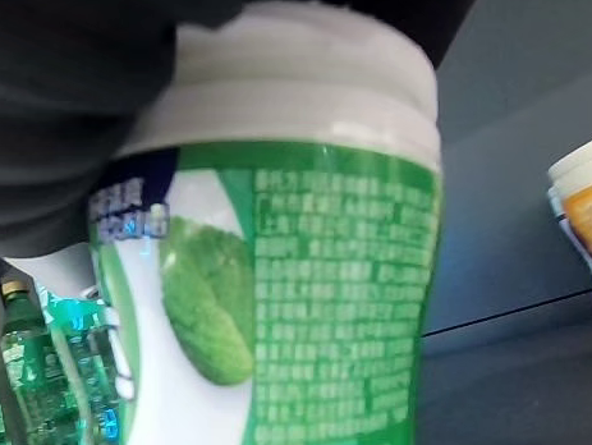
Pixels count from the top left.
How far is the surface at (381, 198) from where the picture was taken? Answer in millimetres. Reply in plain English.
From the viewpoint of this photo, the surface at (381, 198) is 60mm away.
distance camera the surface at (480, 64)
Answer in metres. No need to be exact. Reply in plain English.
Measured from the camera, the surface at (480, 64) is 0.34m away.
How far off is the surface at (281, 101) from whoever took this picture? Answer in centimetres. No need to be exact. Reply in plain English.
The surface at (281, 101) lies at roughly 6cm from the camera.
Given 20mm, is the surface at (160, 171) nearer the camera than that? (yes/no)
No.
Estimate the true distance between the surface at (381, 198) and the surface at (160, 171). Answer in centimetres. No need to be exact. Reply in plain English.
Measured point to point, the surface at (381, 198) and the surface at (160, 171) are 3cm apart.
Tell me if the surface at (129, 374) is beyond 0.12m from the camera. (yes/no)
No.
